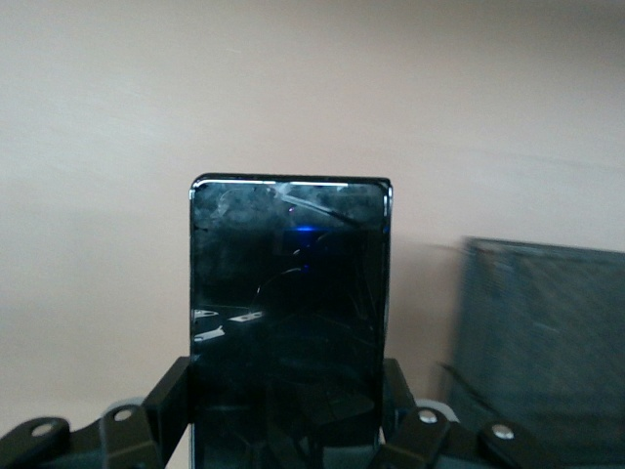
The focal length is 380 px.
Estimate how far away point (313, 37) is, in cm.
34.6
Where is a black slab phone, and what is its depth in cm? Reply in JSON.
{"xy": [289, 249], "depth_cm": 14.2}
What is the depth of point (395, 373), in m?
0.138
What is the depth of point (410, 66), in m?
0.361
